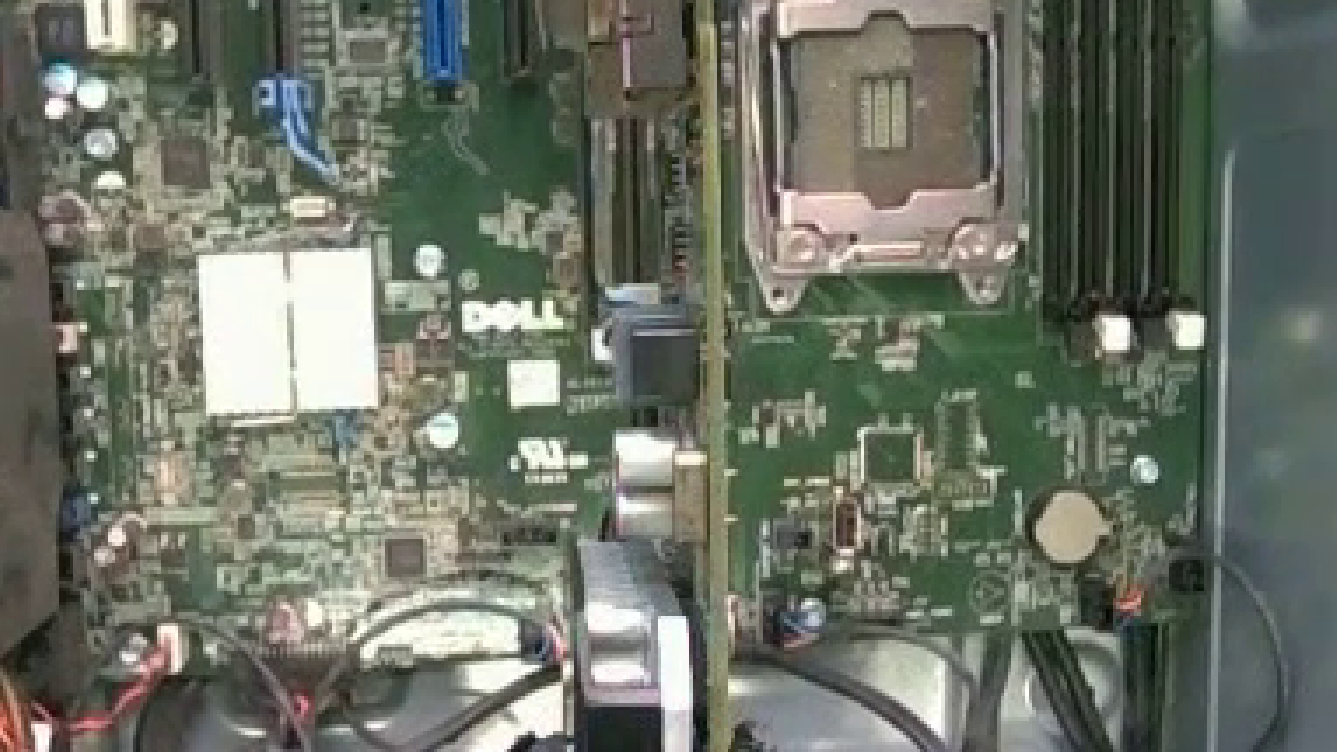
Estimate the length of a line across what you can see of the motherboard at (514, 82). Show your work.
Actual size: about 30.6 cm
Opposite edges: (37, 89), (1206, 72)
Size in the image = sqrt((1206 - 37)^2 + (89 - 72)^2) = 1169 px
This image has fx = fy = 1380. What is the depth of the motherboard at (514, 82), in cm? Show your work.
Distance = focal length * actual size / size in the image = 1380 * 30.6 / 1169 = 36.1 cm
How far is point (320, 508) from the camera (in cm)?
36.6
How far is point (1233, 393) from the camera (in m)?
0.370
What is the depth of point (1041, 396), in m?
0.378
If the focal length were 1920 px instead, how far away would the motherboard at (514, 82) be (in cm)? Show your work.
Distance = focal length * actual size / size in the image = 1920 * 30.6 / 1169 = 50.3 cm
